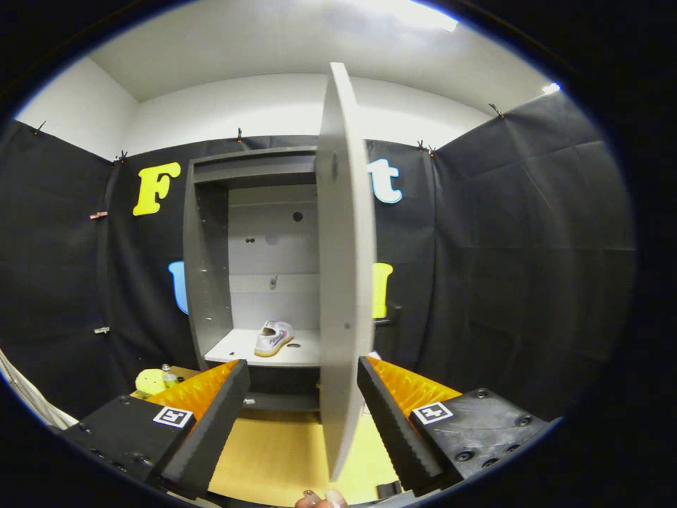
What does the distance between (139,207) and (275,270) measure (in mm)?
907

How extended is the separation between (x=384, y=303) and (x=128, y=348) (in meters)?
1.467

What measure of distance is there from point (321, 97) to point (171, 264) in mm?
1488

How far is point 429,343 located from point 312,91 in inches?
77.03

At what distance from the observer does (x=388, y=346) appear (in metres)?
1.116

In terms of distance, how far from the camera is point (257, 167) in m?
0.583

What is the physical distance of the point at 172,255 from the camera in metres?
0.904

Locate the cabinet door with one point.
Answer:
[345, 268]

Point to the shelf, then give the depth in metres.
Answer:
[232,349], 0.592 metres

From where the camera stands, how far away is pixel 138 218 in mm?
878

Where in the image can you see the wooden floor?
[271,459]

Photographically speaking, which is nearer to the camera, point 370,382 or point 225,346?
point 370,382

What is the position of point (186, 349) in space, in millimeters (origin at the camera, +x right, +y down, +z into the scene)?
(-737, 546, 871)

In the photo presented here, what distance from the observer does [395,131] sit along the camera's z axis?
1.286m

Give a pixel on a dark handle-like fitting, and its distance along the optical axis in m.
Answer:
(386, 322), 1.097 m

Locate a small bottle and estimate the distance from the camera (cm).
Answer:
[169,375], 54.8 cm

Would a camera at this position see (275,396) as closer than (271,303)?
Yes

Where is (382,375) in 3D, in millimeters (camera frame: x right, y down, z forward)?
(28, 80, 117)

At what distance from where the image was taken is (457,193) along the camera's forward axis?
1.112 metres

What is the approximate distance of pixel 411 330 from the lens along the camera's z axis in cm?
114.5

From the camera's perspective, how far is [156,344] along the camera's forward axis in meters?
0.858

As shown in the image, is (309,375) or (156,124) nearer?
(309,375)
